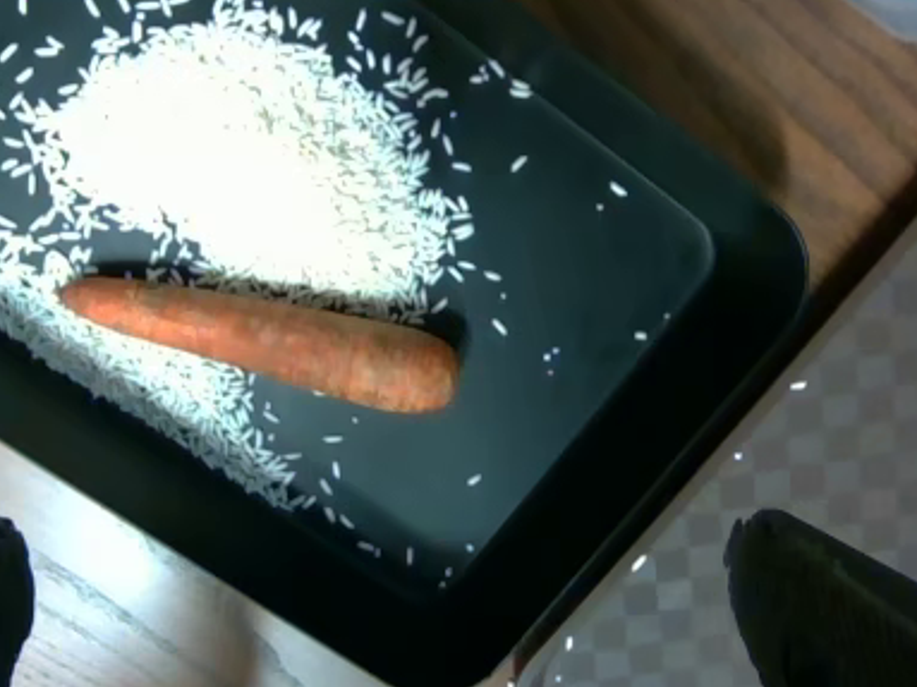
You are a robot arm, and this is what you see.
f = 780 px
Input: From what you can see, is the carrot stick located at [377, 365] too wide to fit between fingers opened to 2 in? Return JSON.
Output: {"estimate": false}
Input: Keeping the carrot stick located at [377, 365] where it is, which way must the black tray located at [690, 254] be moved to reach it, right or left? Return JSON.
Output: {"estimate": "left"}
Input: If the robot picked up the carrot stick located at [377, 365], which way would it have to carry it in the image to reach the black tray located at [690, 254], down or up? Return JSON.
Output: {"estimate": "up"}
